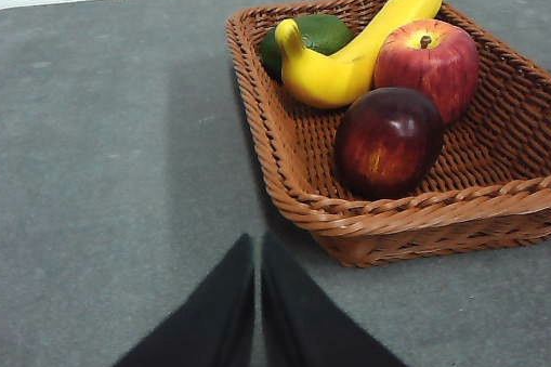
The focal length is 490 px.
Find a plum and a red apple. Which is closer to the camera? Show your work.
Plum: pixel (386, 142), depth ≈ 26.7 cm
Red apple: pixel (428, 65), depth ≈ 31.8 cm
Depths: 26.7 < 31.8
Answer: plum
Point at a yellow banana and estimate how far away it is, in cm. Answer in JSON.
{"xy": [358, 49], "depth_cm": 37.7}
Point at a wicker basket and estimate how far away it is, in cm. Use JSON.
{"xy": [510, 193], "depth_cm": 22.0}
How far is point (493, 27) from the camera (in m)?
0.54
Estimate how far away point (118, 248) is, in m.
0.28
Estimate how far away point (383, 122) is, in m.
0.27
